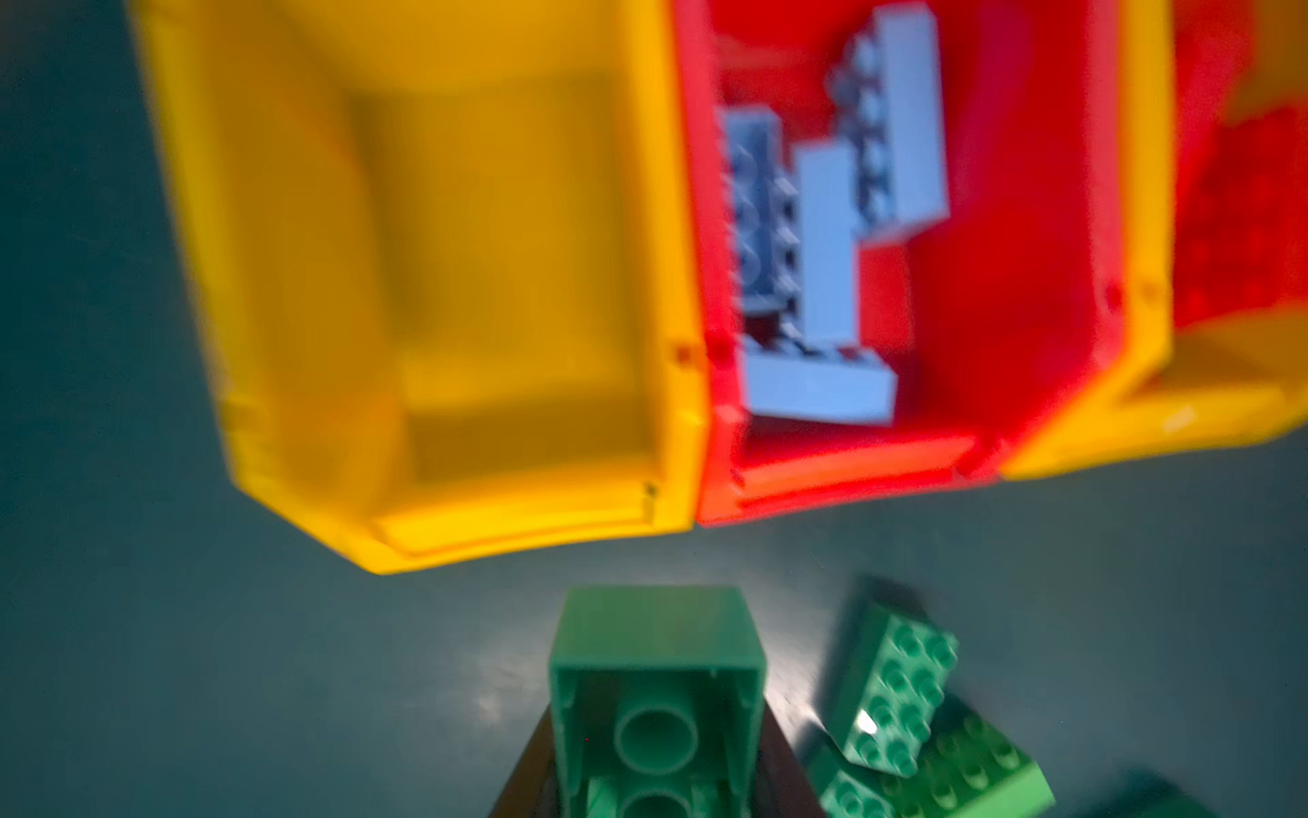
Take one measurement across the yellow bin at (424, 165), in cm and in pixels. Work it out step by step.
True span: about 12.4 cm
Opposite edges: (193, 292), (690, 244)
Apparent span = sqrt((690 - 193)^2 + (292 - 244)^2) = 499 px
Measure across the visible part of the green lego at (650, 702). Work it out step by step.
True span: about 3.3 cm
Opposite edges: (551, 702), (763, 702)
Apparent span = 763 - 551 = 212 px
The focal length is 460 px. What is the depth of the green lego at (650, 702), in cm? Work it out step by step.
Distance from the camera = focal length * true span / apparent span = 460 * 3.3 / 212 = 7.2 cm
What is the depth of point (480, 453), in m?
0.199
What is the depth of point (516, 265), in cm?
19.4
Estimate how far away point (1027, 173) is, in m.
0.145
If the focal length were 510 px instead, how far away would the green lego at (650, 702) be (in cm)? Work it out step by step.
Distance from the camera = focal length * true span / apparent span = 510 * 3.3 / 212 = 7.9 cm
